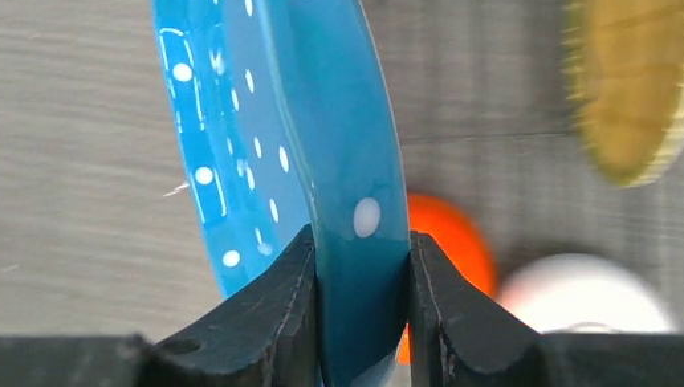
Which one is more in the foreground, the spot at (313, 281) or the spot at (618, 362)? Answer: the spot at (618, 362)
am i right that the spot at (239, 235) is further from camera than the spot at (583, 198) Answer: no
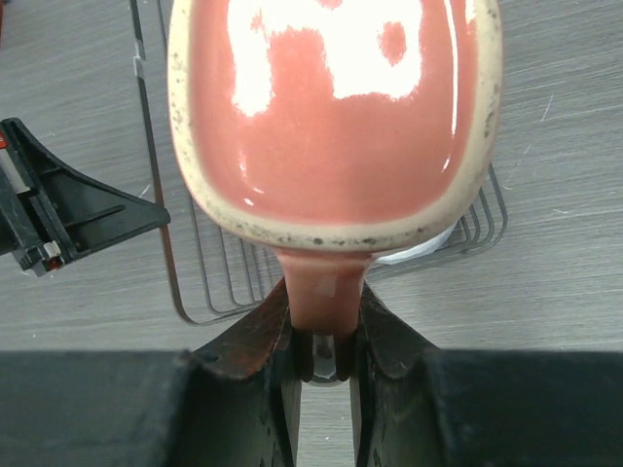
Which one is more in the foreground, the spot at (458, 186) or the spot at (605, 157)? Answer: the spot at (458, 186)
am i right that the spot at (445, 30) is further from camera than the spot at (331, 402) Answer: no
